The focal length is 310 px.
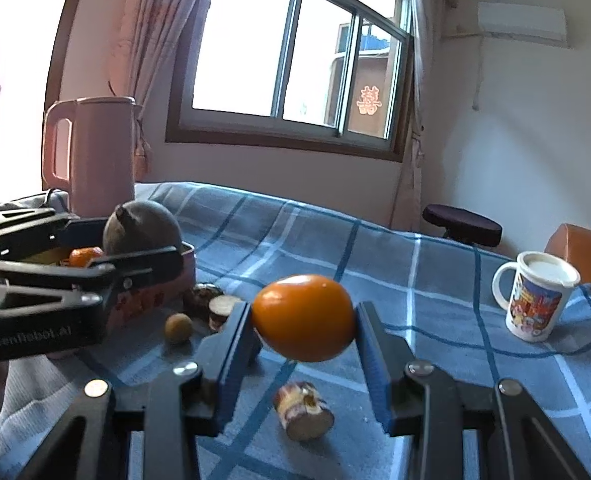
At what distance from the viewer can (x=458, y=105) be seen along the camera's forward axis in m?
2.175

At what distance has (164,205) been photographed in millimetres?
555

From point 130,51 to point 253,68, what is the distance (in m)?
0.722

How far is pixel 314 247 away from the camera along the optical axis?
46.9cm

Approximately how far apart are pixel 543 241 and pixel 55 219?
263.3 cm

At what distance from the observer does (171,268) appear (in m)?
0.154

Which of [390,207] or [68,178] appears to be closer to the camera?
[68,178]

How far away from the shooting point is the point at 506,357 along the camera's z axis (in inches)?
10.78

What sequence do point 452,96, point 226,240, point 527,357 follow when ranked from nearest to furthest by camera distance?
point 527,357 → point 226,240 → point 452,96

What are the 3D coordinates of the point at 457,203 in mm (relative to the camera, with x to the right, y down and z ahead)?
(1384, -302, 2353)

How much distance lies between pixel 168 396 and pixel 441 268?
43.6 cm

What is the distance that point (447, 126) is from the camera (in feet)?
7.546

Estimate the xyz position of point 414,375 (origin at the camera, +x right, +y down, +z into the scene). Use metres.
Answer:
(0.031, 0.036, 0.070)

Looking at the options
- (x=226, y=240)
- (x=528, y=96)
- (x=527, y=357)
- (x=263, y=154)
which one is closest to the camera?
(x=527, y=357)

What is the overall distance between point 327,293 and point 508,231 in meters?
2.556

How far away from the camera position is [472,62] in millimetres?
1969

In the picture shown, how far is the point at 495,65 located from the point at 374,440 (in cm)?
276.1

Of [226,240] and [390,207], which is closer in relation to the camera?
[226,240]

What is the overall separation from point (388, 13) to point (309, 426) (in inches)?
108.20

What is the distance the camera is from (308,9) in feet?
4.766

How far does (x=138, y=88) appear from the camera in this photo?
93.9cm

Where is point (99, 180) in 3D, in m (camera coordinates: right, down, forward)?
(-0.346, -0.102, 0.455)

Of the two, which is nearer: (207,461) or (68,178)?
(207,461)
